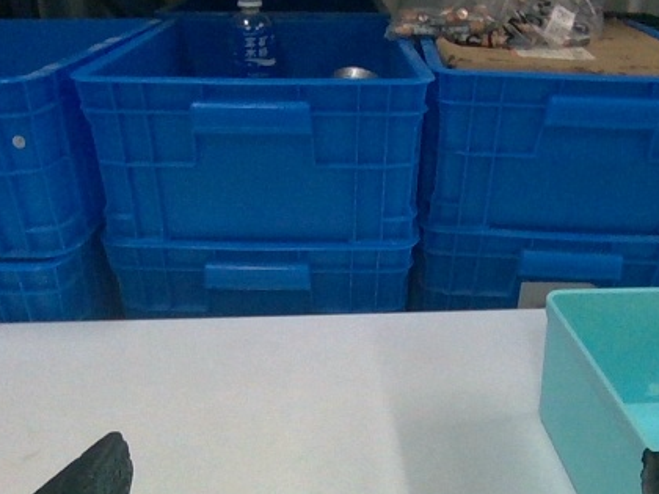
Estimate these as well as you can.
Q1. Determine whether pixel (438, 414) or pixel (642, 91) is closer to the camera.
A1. pixel (438, 414)

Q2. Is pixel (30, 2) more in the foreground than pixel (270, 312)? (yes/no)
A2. no

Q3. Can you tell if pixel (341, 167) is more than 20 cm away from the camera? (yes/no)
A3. yes

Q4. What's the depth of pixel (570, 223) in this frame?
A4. 65.0 cm

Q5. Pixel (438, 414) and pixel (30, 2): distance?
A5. 107.5 cm

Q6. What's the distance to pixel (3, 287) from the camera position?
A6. 59.1 cm

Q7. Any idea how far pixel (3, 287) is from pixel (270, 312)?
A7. 25.1 cm

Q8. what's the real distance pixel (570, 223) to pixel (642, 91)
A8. 14.0 cm

